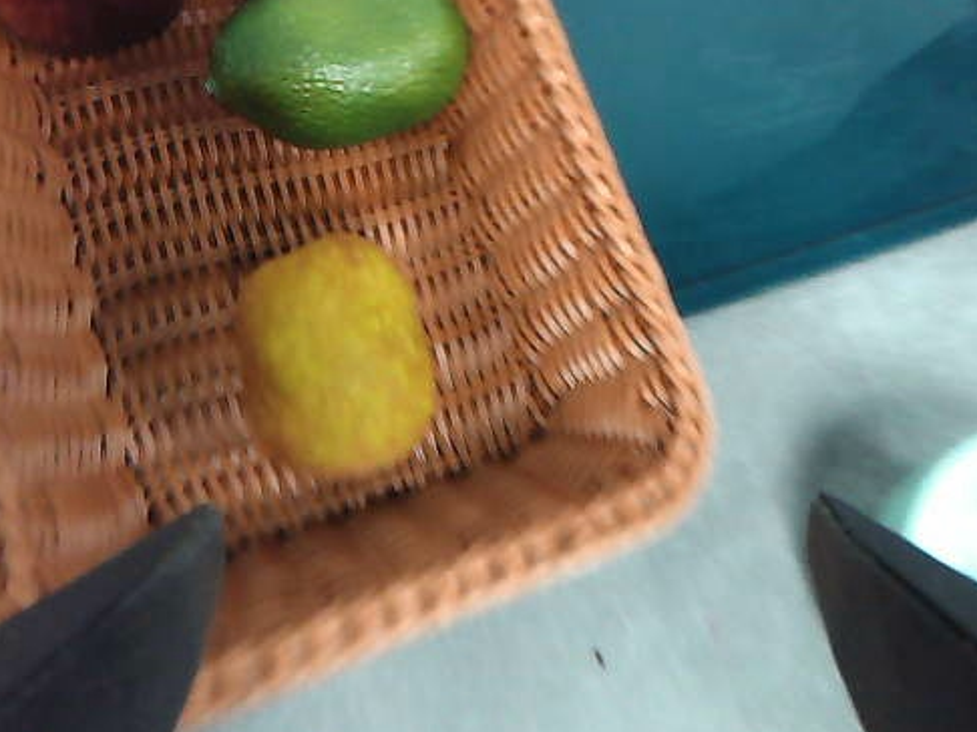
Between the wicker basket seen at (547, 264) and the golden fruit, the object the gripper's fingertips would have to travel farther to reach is the wicker basket.
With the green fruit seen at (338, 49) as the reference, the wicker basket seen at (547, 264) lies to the right in the picture.
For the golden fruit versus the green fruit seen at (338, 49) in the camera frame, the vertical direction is down.
